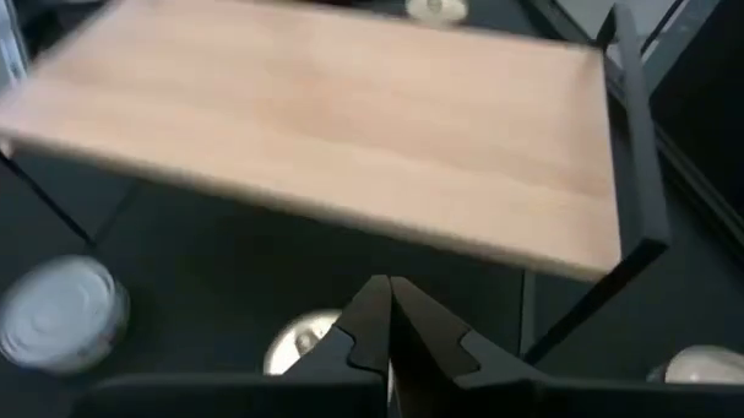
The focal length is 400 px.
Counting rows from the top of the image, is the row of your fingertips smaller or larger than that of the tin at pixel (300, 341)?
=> Smaller
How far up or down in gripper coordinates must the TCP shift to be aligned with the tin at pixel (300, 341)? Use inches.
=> Down by 4.8 inches
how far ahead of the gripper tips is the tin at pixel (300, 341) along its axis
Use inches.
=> 5.4 inches
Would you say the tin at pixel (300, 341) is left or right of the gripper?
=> Left
